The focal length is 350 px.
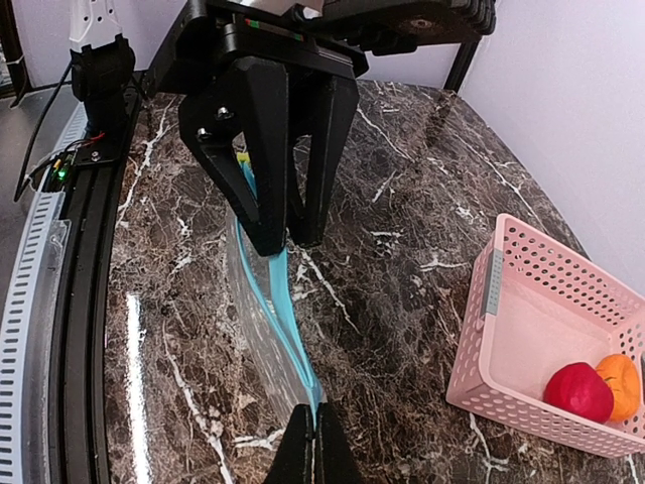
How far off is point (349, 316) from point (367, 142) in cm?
30.4

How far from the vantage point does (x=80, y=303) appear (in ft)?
0.942

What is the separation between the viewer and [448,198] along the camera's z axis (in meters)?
0.478

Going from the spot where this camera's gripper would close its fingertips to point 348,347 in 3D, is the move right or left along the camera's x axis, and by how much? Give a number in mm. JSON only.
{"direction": "right", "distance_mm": 33}

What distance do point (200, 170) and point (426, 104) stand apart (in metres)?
0.499

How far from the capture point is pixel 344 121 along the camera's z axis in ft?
0.495

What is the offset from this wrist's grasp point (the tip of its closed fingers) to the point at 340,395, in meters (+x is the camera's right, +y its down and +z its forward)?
(0.023, 0.083, 0.190)

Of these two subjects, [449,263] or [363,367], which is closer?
[363,367]

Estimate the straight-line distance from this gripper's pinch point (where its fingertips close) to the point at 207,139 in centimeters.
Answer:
12.7

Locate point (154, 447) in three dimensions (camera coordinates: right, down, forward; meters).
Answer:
(-0.128, 0.166, 0.226)

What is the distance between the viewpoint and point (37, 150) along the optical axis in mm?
404

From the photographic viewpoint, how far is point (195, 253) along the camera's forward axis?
0.349 meters

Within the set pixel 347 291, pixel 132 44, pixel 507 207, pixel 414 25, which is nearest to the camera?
pixel 414 25

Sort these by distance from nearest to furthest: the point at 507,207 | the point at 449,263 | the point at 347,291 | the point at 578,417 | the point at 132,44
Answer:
the point at 578,417, the point at 347,291, the point at 449,263, the point at 507,207, the point at 132,44

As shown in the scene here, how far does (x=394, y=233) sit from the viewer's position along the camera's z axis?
1.359ft

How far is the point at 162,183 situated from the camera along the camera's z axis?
40.3cm

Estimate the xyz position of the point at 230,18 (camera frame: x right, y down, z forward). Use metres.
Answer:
(-0.033, -0.088, 0.114)

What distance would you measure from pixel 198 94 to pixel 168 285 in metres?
0.227

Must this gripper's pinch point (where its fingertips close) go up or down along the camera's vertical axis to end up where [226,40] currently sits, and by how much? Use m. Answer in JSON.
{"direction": "up", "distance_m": 0.127}

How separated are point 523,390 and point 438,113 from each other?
55.2 centimetres

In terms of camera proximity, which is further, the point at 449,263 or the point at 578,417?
the point at 449,263

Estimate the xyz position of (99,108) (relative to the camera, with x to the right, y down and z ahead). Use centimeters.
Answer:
(-30.4, -19.1, 40.0)

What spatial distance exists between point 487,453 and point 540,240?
0.241m

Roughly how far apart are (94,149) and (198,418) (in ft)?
1.261

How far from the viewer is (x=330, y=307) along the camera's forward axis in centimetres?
33.7

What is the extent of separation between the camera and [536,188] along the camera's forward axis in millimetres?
554

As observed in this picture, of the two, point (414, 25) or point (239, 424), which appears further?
point (239, 424)
